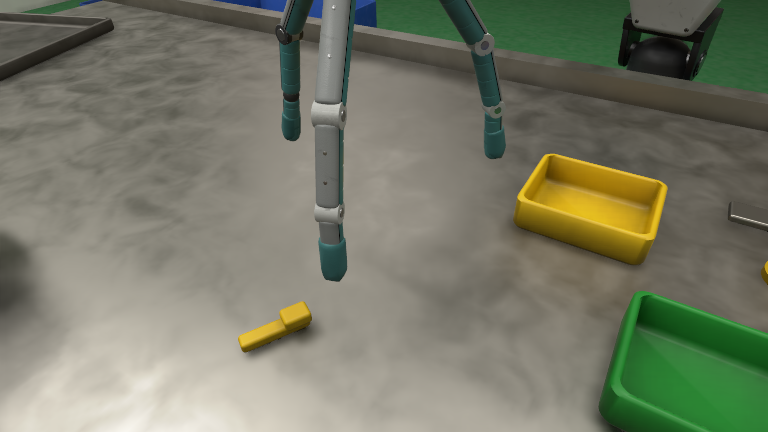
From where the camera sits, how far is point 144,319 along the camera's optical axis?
1.234 feet

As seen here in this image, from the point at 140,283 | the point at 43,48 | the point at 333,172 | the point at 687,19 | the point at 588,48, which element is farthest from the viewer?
the point at 588,48

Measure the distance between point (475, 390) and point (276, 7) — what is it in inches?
127.84

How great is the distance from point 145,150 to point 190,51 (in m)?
0.374

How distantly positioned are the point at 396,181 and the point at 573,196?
0.190 m

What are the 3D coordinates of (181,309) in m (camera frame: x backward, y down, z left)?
(-0.383, 0.078, 0.168)

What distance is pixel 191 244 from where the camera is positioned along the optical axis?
44.7 cm

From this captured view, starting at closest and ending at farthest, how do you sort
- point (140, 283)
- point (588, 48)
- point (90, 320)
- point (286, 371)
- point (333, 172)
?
point (333, 172) → point (286, 371) → point (90, 320) → point (140, 283) → point (588, 48)

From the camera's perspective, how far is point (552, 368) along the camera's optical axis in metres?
0.333

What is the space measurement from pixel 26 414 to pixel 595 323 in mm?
415

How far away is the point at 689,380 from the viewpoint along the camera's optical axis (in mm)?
319

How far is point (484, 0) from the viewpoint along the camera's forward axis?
13.778ft

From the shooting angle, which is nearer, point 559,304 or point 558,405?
point 558,405

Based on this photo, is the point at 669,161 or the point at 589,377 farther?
the point at 669,161

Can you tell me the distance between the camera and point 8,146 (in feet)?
1.989

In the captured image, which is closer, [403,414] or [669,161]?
[403,414]

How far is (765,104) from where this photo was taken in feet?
1.889

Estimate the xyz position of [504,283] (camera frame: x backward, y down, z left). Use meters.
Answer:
(-0.398, 0.058, -0.104)

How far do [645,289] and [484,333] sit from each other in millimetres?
148

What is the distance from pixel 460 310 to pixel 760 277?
10.34 inches

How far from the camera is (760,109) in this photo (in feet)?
1.907

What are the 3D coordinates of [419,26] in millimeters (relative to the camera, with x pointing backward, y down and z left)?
(-3642, -1494, -280)

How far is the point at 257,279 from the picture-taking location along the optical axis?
408 mm
